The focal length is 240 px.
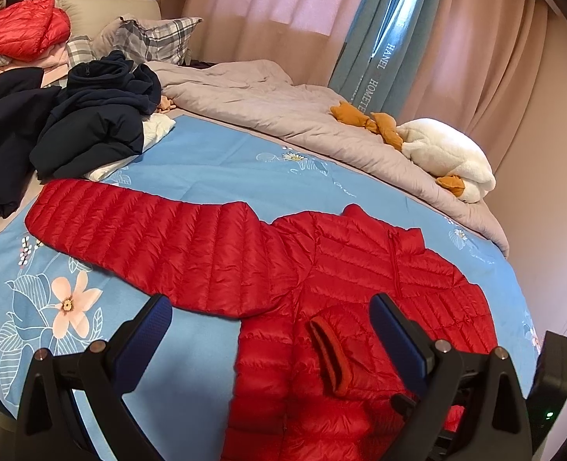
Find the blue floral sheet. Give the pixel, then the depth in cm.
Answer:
(203, 156), 49.1 cm

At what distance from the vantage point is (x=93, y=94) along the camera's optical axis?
0.343 m

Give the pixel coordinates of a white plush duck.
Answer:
[445,156]

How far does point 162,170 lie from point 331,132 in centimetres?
52.6

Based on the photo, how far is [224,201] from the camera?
0.400m

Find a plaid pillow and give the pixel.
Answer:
(156, 35)

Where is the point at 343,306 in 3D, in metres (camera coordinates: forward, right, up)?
(0.252, 0.067, -0.084)

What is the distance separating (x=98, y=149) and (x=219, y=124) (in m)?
0.391

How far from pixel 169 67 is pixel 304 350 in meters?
0.934

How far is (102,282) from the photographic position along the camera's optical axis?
22.6 cm

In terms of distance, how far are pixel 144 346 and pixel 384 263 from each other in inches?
14.80

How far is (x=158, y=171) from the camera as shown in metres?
0.406

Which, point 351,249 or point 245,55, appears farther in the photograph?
point 245,55

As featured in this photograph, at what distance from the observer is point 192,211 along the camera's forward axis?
0.318m

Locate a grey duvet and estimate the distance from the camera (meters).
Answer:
(273, 105), 0.722 meters

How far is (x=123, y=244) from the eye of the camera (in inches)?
9.74

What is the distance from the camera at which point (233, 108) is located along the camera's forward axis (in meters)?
0.654

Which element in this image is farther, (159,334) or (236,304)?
(236,304)

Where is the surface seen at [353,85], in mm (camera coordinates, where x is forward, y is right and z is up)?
(1158, 410, 831)

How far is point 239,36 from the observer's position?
1.055 meters

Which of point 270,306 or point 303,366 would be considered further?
point 270,306
